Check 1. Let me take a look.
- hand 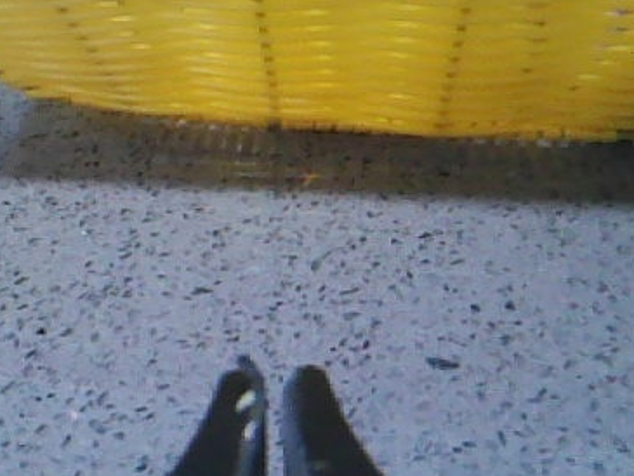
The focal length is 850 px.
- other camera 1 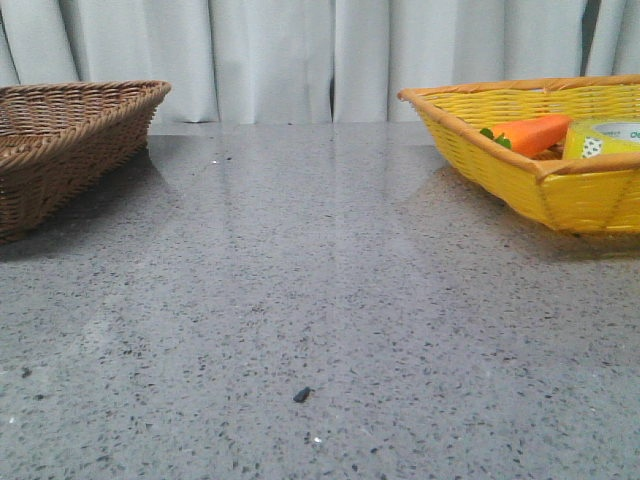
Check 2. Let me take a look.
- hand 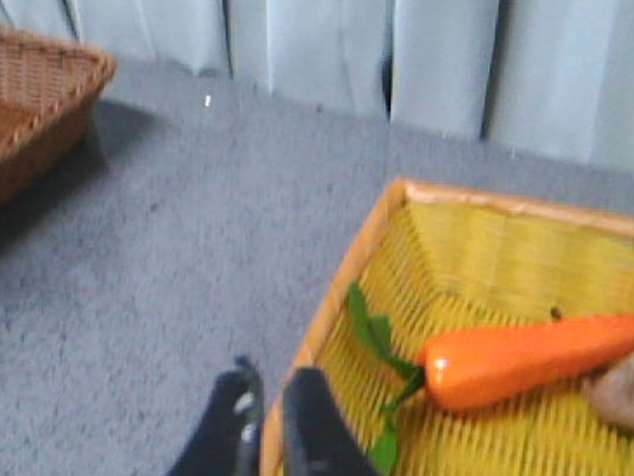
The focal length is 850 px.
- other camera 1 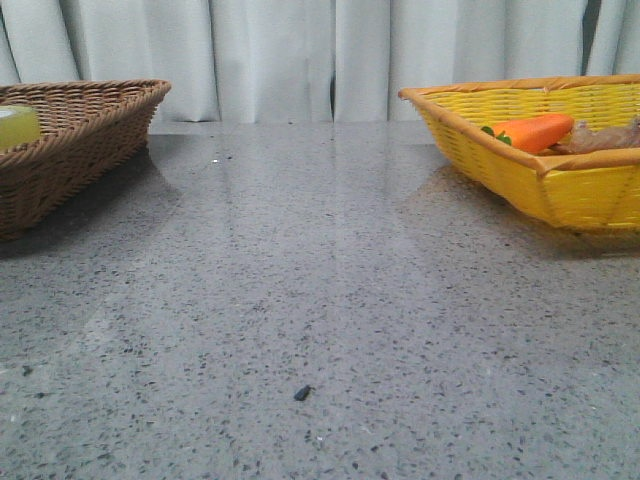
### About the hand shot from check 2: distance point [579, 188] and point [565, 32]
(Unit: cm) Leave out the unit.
11.6

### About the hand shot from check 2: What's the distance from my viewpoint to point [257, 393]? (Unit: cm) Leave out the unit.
10.6

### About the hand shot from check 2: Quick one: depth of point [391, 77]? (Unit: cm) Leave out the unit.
70.1

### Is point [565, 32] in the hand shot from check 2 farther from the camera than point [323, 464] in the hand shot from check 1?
Yes.

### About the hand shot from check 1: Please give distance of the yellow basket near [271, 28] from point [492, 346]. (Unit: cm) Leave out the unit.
8.5

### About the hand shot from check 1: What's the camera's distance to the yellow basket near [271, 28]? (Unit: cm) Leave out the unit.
19.2

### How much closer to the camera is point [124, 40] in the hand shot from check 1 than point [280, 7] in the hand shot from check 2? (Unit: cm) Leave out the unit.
48.6

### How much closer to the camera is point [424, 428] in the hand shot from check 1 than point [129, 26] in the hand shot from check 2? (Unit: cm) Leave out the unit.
62.8

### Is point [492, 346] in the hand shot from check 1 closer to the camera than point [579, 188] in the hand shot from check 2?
Yes.

